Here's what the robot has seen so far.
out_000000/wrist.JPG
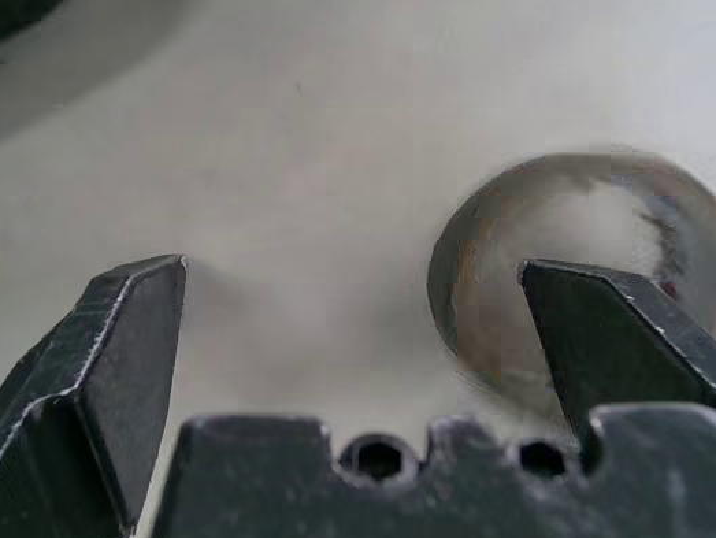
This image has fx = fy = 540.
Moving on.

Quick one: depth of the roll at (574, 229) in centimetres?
10.8 centimeters
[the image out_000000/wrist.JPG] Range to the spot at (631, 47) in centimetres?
10.7 centimeters
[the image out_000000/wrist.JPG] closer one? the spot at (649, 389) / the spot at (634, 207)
The spot at (649, 389)
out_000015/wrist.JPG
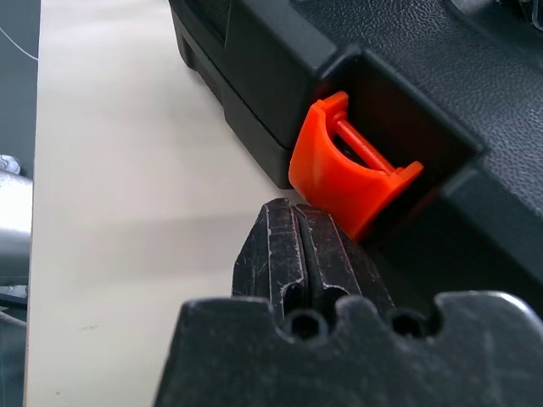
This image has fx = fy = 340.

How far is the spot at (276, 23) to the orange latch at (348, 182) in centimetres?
4.2 centimeters
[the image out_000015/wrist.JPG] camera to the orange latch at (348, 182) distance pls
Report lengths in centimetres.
7.9 centimeters
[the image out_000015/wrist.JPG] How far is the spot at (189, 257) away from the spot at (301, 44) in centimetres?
7.2 centimeters
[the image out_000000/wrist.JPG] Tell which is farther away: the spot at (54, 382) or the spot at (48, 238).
The spot at (48, 238)
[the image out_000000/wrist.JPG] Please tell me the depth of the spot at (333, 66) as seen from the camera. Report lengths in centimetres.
11.0 centimeters
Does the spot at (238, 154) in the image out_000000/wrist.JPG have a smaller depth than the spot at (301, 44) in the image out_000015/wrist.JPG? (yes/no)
No
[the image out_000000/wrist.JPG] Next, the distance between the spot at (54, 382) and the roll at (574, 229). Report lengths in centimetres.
9.3 centimeters
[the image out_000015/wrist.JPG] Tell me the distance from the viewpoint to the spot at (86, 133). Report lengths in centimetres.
13.0 centimeters
